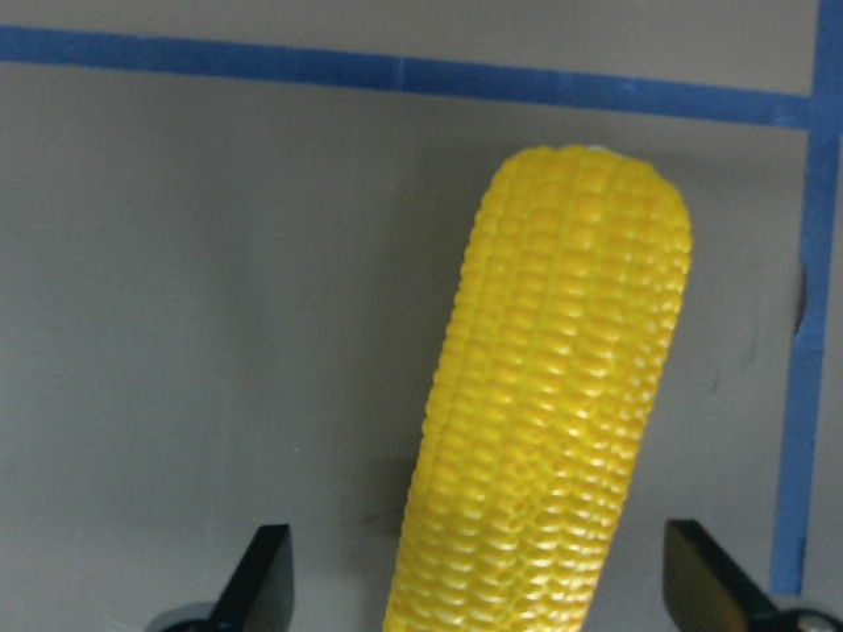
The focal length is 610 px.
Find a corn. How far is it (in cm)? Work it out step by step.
Position in the image: (553, 396)
Opposite edges: (433, 375), (644, 428)
Apparent size = sqrt((644 - 433)^2 + (428 - 375)^2) = 218 px
True size ≈ 4.7 cm
Distance = focal length * true size / apparent size = 610 * 4.7 / 218 = 13.2 cm
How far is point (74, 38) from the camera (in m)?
0.16
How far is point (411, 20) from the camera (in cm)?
16.7
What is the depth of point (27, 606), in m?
0.17
